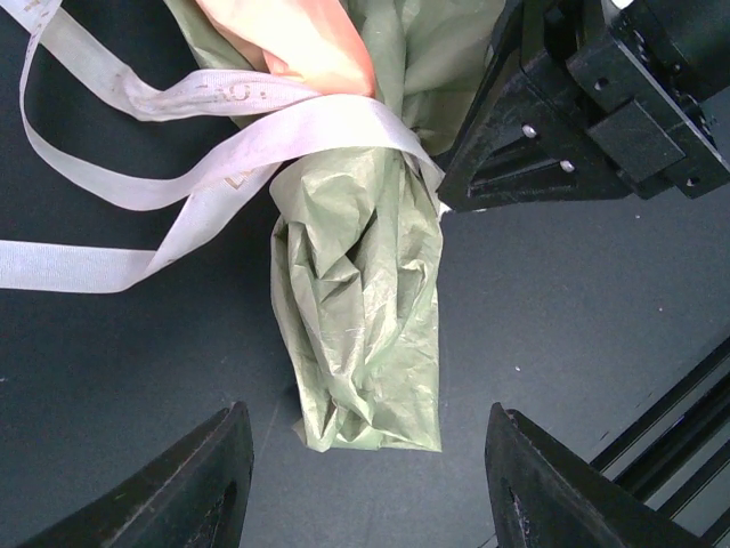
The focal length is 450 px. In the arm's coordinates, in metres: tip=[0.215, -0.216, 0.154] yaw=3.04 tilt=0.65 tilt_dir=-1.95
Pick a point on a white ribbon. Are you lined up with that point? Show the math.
White ribbon: pixel (313, 122)
Going straight down, the gripper lands at: (325, 394)
Offset right in the picture ≈ -0.009 m
Offset up in the picture ≈ 0.110 m
Picture right, in the arm's axes = (cos(yaw), sin(yaw)) = (cos(3.04), sin(3.04)) = (-0.995, 0.101)
Picture up, in the arm's axes = (-sin(yaw), cos(yaw)) = (-0.101, -0.995)
Move = offset right · picture right + offset up · picture up = -0.009 · (-0.995, 0.101) + 0.110 · (-0.101, -0.995) = (-0.002, -0.110) m
Goal = tip + move = (0.215, -0.216) + (-0.002, -0.110) = (0.213, -0.326) m
Length of the move = √((-0.002)² + (-0.110)²) = 0.110 m
Lined up (within 0.02 m)? 0.110 ≥ 0.02, so no
